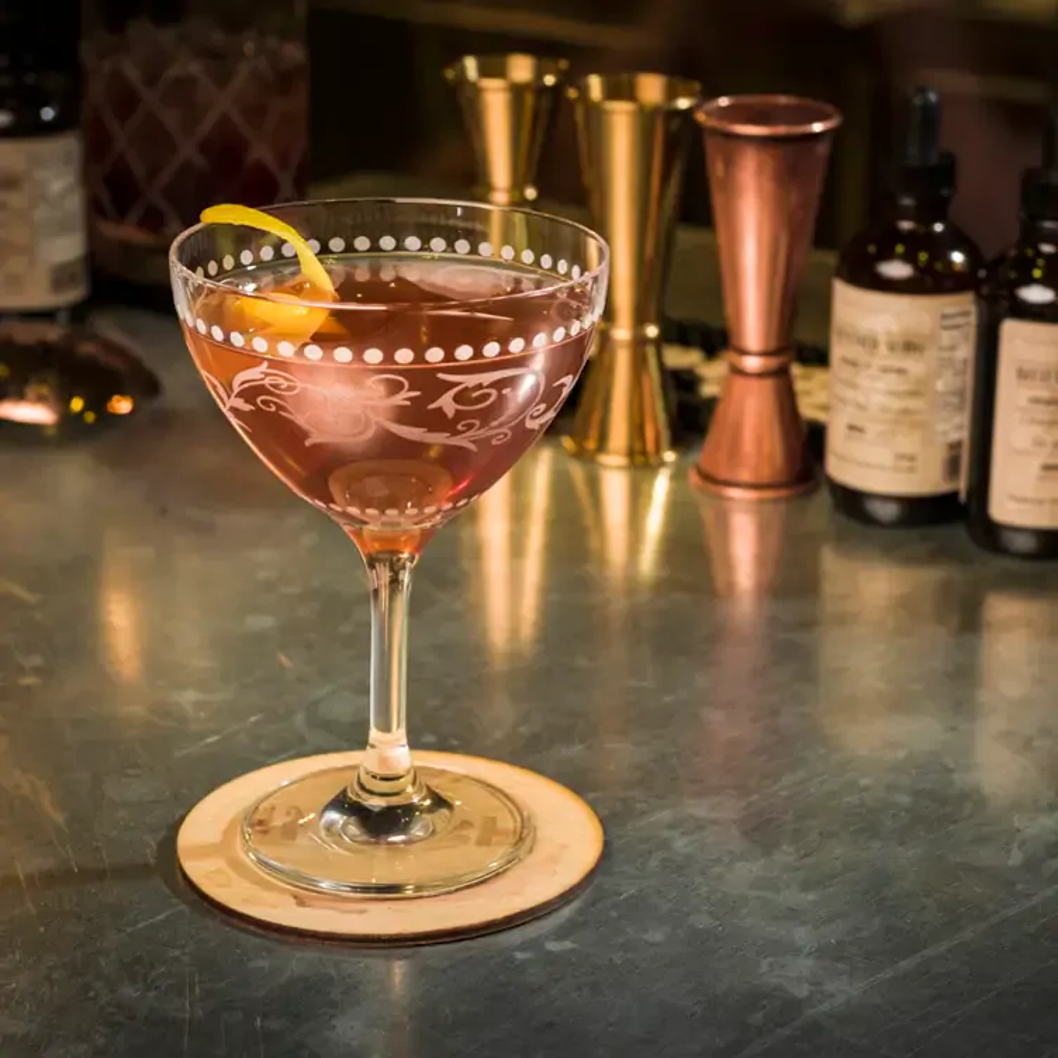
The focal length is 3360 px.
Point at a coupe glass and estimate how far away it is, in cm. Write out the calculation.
Location: (390, 464)
Edge pixels: (384, 892), (396, 200)
Span in pixels = √((396 - 384)² + (892 - 200)²) = 692 px
Real span ≈ 15.5 cm
Depth = focal length · real span / span in pixels = 3360 · 15.5 / 692 = 75.3 cm
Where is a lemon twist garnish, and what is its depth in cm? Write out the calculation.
Location: (280, 232)
Edge pixels: (211, 206), (335, 291)
Span in pixels = √((335 - 211)² + (291 - 206)²) = 150 px
Real span ≈ 3.4 cm
Depth = focal length · real span / span in pixels = 3360 · 3.4 / 150 = 76.2 cm
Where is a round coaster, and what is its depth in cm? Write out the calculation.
Location: (374, 913)
Edge pixels: (180, 863), (598, 858)
Span in pixels = √((598 - 180)² + (863 - 858)²) = 418 px
Real span ≈ 9.5 cm
Depth = focal length · real span / span in pixels = 3360 · 9.5 / 418 = 76.4 cm
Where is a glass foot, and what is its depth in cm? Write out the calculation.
Location: (386, 840)
Edge pixels: (242, 837), (532, 835)
Span in pixels = √((532 - 242)² + (837 - 835)²) = 290 px
Real span ≈ 6.7 cm
Depth = focal length · real span / span in pixels = 3360 · 6.7 / 290 = 77.6 cm
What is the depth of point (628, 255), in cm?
106.9
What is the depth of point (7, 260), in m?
1.144
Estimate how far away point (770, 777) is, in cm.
83.0
